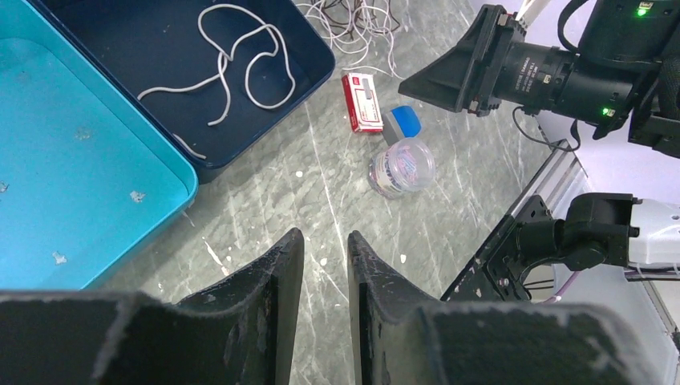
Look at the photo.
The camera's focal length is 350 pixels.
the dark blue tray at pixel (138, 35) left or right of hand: Left
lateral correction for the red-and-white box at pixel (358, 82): Right
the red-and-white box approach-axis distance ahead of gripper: 287 millimeters
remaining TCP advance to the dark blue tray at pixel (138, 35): 225 millimeters
